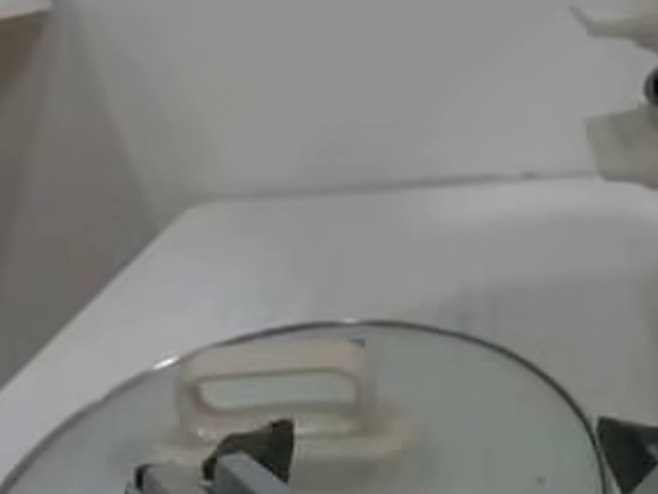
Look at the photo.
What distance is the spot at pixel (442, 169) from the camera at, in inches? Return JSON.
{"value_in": 27.6}
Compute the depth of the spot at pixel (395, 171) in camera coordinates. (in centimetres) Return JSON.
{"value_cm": 71.0}
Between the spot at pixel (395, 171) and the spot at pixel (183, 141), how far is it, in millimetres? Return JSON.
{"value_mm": 203}
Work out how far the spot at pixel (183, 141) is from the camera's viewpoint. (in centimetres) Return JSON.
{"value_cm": 73.6}
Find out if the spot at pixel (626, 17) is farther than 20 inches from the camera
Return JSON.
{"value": false}
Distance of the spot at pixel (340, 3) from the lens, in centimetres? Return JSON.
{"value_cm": 66.1}
